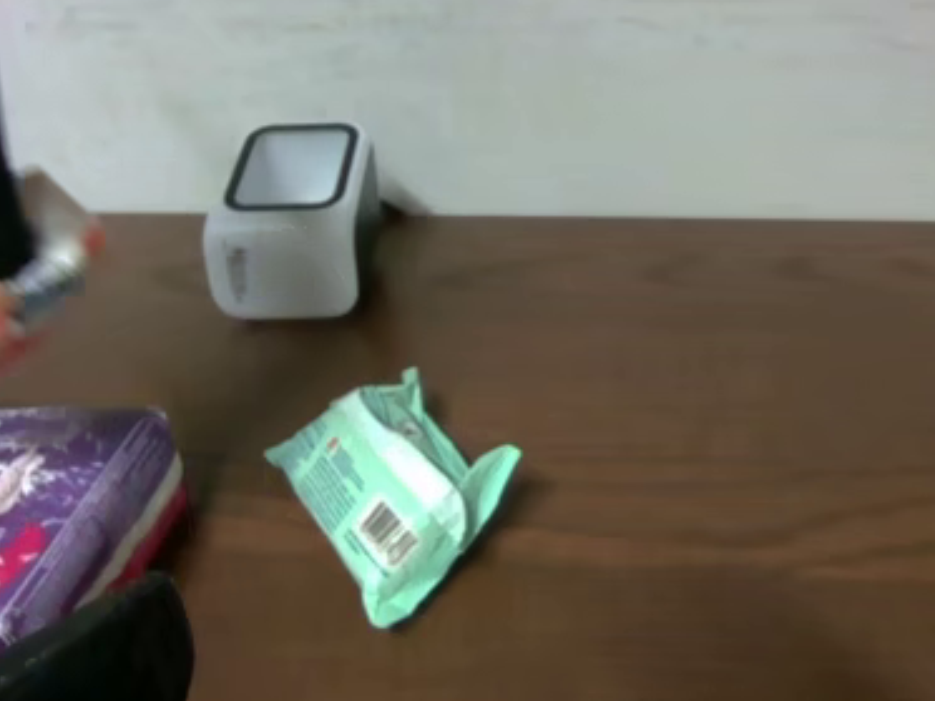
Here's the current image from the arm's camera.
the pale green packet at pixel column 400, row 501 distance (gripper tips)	22.2 cm.
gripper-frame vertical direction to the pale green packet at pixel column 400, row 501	Down.
